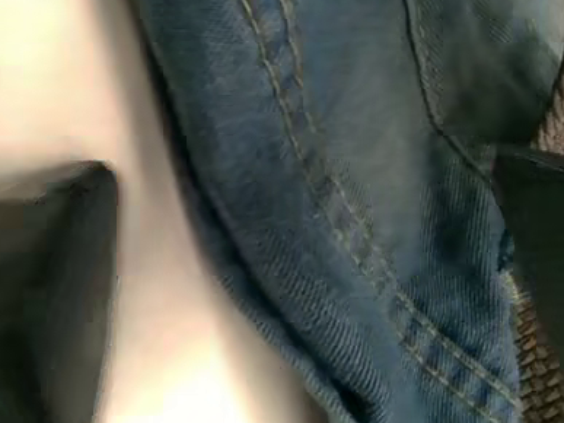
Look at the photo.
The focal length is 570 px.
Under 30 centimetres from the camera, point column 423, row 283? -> Yes.
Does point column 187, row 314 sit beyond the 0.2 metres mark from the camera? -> No.
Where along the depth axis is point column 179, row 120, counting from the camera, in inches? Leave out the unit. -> 4.3
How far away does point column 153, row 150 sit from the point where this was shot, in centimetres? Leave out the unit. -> 10.6
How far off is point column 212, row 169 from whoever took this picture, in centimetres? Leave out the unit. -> 9.8
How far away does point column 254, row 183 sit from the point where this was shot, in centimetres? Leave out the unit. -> 10.2
